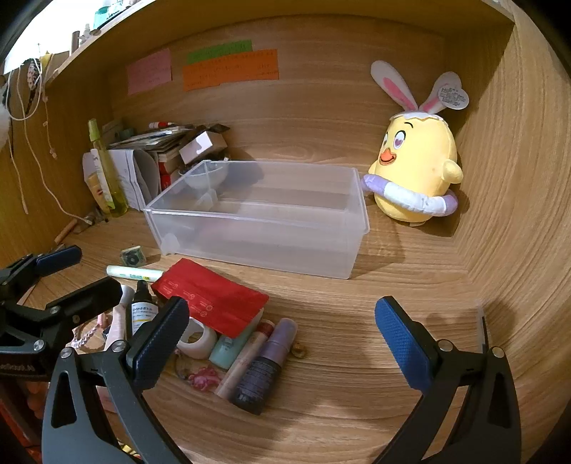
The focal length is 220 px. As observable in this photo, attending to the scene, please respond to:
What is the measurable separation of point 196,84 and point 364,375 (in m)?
0.546

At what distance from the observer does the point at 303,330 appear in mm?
197

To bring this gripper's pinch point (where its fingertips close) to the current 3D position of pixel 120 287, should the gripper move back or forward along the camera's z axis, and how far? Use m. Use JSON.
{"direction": "back", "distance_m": 0.021}

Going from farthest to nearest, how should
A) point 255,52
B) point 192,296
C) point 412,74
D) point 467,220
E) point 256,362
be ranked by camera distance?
point 255,52 → point 412,74 → point 467,220 → point 192,296 → point 256,362

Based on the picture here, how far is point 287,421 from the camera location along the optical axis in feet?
0.417

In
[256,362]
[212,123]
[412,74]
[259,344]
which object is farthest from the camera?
[212,123]

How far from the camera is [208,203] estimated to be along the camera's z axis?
37.2 centimetres

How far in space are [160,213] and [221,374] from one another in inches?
7.39

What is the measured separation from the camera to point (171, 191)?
280 millimetres

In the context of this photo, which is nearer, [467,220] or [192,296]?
[192,296]

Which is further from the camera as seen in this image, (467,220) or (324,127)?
(324,127)

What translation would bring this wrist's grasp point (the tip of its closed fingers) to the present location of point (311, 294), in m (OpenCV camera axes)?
(0.031, 0.025, 0.101)

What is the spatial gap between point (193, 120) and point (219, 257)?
0.337 meters

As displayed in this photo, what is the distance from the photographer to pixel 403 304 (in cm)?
20.7

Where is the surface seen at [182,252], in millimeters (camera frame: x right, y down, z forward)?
(-134, 21, 278)

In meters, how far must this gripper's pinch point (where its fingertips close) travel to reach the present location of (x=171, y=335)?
0.069

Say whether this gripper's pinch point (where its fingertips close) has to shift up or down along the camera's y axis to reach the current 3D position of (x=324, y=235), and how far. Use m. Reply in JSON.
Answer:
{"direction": "up", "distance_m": 0.038}

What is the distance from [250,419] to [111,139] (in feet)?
1.925

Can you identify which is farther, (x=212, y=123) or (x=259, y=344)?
(x=212, y=123)

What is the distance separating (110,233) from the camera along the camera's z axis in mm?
334

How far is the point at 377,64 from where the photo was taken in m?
0.263

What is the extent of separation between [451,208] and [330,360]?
9.69 inches

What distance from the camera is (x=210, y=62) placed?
32.4 centimetres

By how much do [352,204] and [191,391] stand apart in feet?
0.985

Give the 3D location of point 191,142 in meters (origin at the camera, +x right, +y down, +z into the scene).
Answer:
(-0.173, -0.180, 0.370)

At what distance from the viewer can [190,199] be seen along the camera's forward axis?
32.7 cm

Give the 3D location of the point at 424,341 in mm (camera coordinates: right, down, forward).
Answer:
(55, 40, 64)
